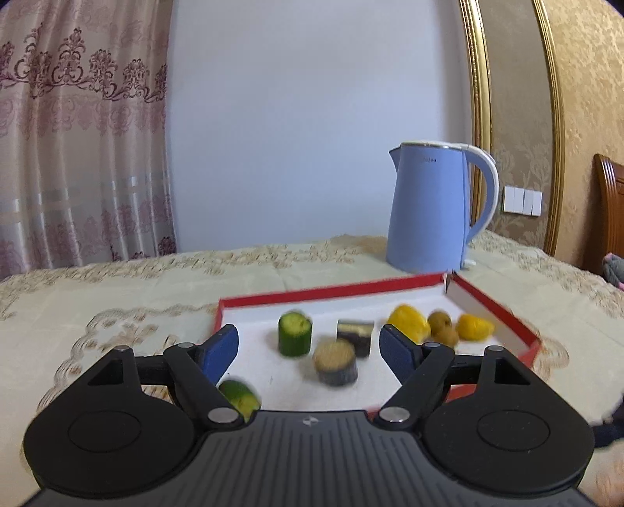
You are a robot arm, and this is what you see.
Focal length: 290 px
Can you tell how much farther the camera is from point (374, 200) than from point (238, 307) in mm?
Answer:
747
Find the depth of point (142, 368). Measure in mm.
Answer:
81
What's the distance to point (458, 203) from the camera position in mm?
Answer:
455
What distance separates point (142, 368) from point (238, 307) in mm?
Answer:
257
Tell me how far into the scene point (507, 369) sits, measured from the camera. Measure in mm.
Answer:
73
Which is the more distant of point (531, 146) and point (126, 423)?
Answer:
point (531, 146)
